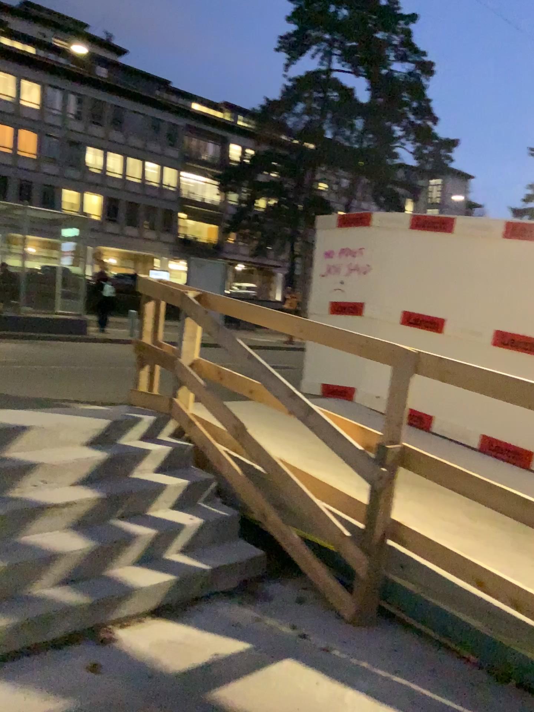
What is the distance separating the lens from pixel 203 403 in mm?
4289

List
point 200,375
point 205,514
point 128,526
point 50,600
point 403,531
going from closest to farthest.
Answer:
1. point 50,600
2. point 403,531
3. point 128,526
4. point 205,514
5. point 200,375

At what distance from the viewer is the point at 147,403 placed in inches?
183

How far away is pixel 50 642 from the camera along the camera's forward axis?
2.74 meters

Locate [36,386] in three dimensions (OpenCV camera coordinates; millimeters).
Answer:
(-1684, 281, 4316)

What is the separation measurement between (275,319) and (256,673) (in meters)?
2.00

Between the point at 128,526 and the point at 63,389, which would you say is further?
the point at 63,389

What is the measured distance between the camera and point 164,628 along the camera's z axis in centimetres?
297

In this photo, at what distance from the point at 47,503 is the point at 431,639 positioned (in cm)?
223

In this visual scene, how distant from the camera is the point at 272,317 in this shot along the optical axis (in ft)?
12.6

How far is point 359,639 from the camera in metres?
3.04

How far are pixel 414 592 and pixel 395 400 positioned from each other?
1.02 meters

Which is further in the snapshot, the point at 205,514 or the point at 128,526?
the point at 205,514

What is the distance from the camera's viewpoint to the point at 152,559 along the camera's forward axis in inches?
134

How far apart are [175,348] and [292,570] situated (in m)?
1.88

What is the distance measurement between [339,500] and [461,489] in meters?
0.82

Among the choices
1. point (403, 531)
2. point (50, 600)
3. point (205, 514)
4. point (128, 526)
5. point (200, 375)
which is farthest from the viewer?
point (200, 375)

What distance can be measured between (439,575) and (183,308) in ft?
8.13

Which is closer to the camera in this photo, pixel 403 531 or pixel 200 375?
pixel 403 531

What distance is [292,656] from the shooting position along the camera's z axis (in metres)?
2.86

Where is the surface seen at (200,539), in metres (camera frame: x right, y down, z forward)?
(-0.42, 1.21, 3.73)

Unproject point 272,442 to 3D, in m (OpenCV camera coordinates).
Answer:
(0.04, 0.61, 3.83)

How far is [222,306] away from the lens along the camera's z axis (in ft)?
13.9
